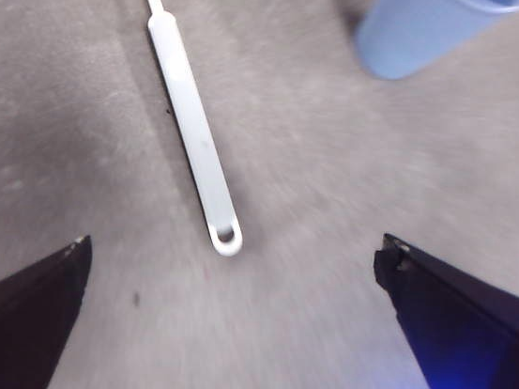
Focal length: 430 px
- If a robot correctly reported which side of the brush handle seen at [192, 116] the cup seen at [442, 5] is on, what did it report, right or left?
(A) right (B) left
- (A)
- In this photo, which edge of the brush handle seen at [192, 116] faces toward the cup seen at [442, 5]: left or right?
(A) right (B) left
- (A)
